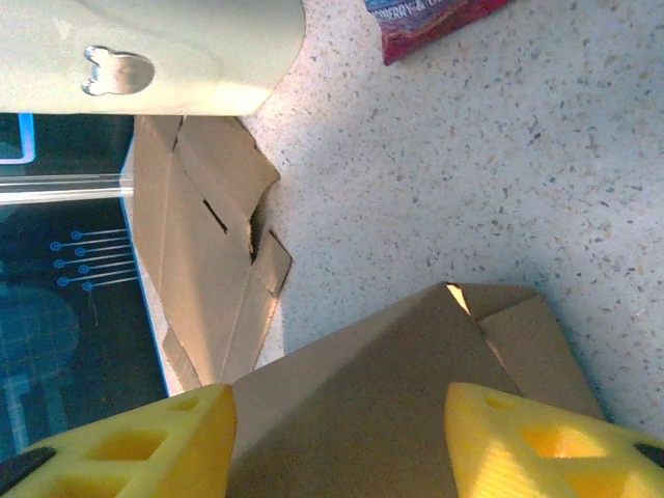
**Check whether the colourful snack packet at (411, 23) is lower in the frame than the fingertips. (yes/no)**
No.

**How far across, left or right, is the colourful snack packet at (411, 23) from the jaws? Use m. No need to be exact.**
0.03 meters right.

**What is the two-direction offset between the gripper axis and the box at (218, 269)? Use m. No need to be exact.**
0.13 meters left / 0.15 meters down.

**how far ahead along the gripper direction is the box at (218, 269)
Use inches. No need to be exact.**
13 inches.

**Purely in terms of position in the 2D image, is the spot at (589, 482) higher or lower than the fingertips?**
Lower.

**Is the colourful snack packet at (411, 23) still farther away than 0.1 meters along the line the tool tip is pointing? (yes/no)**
Yes.

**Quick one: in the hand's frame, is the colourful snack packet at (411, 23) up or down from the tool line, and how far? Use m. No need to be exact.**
0.09 meters up.

